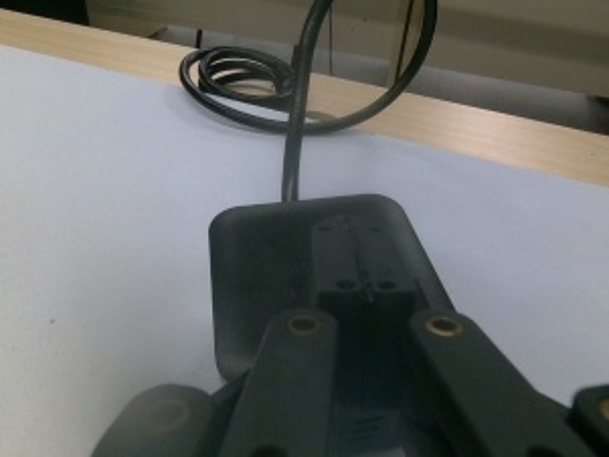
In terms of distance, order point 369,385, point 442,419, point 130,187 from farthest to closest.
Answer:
point 130,187, point 369,385, point 442,419

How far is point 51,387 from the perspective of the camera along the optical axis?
0.149m

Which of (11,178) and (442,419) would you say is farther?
(11,178)

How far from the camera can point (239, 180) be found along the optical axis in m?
0.232

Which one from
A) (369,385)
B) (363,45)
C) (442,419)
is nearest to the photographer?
(442,419)

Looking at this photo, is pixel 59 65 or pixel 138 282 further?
pixel 59 65

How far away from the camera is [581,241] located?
21.0 centimetres

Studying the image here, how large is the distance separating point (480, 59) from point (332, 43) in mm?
433

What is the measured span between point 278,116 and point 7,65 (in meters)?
0.205

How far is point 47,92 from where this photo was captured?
0.290m

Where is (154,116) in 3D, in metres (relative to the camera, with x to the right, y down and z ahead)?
(-0.093, -0.070, 0.273)

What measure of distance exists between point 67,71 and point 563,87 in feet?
4.352

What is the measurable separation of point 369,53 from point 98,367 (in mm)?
1333

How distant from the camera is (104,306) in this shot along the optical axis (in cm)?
17.3

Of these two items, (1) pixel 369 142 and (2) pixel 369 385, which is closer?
(2) pixel 369 385

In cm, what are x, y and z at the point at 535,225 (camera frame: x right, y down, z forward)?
(11.4, -0.1, 21.6)

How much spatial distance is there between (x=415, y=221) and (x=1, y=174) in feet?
0.705

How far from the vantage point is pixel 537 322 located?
176mm

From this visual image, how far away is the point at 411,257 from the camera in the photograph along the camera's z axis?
9.8 cm

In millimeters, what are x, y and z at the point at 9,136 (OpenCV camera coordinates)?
(-171, -53, 253)

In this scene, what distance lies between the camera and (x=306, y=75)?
0.615 ft

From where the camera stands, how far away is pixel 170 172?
0.772 feet

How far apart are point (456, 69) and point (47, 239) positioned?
1.310 m
